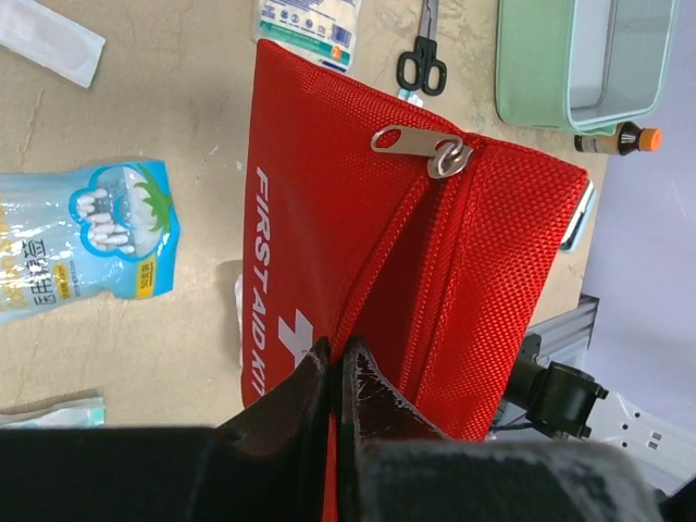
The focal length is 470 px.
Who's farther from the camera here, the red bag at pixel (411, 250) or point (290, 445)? red bag at pixel (411, 250)
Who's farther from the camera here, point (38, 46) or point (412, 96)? point (412, 96)
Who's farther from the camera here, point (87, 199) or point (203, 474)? point (87, 199)
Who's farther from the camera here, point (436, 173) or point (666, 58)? point (666, 58)
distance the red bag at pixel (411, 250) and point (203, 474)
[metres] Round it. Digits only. 0.09
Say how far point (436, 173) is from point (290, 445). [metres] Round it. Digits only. 0.07
